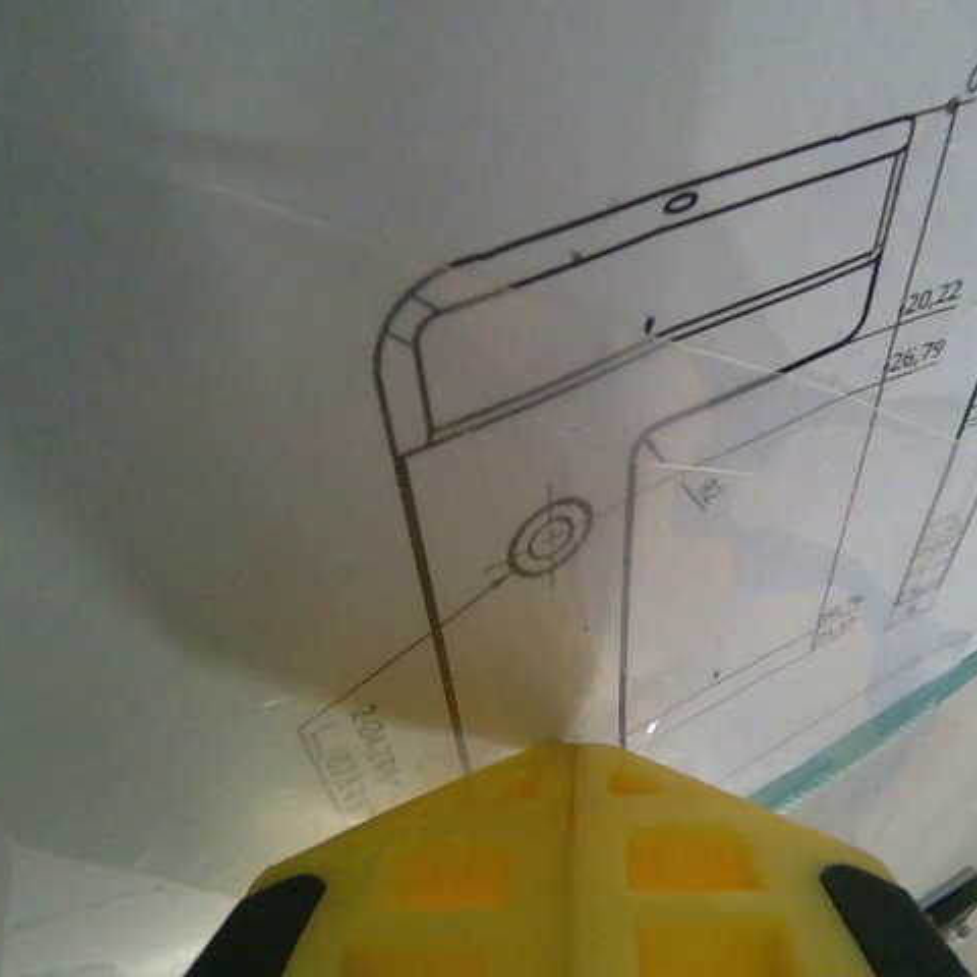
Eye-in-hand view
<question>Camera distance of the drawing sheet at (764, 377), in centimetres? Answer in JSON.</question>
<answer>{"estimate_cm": 8.0}</answer>
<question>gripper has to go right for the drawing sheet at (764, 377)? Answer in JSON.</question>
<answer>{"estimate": true}</answer>
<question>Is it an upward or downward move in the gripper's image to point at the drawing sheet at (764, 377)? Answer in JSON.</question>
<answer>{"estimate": "up"}</answer>
